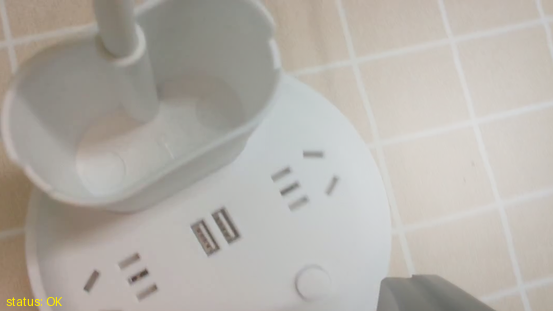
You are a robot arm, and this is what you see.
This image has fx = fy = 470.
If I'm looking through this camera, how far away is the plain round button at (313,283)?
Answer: around 16 centimetres
